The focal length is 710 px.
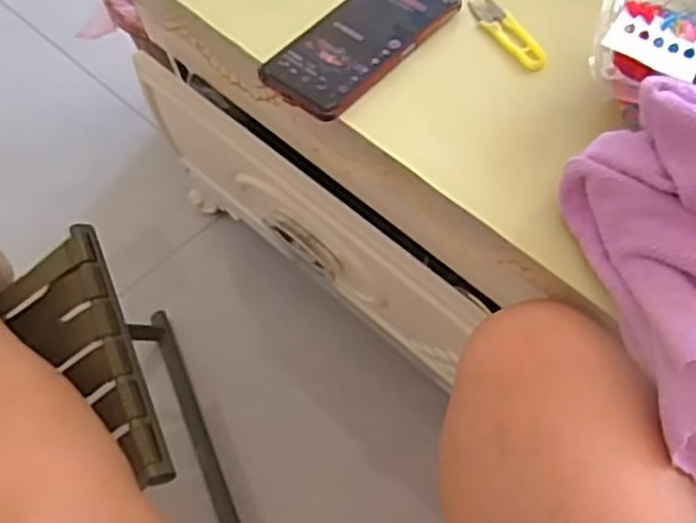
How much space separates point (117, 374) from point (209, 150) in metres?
0.29

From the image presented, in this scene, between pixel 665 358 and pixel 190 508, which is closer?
pixel 665 358

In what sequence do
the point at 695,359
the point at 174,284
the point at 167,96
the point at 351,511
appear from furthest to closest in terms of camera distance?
1. the point at 174,284
2. the point at 351,511
3. the point at 167,96
4. the point at 695,359

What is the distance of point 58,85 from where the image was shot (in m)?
1.40

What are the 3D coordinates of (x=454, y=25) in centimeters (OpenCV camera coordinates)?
(8.7, -19.0, 56.1)

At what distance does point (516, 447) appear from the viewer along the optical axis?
0.40 m

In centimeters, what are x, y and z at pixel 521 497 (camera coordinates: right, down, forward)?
(9.8, 13.3, 39.2)

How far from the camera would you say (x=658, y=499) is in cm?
37.0

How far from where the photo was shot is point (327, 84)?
52.9cm

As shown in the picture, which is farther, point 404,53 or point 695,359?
point 404,53

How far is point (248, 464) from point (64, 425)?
0.55m

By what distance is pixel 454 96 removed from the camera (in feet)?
1.75

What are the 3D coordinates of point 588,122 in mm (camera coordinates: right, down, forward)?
(178, -103, 505)

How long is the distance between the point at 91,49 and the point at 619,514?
132.0cm

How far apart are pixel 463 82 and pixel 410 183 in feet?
0.31

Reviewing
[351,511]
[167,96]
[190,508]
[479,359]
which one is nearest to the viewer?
[479,359]

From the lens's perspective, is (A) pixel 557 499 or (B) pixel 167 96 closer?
(A) pixel 557 499

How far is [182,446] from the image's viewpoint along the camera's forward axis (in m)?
1.00

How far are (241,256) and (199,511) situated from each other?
1.613 ft

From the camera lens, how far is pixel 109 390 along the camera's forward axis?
2.244 feet

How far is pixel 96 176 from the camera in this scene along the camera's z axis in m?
1.27

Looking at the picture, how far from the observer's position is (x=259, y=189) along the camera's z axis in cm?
80.5

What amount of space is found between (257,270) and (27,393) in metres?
0.68
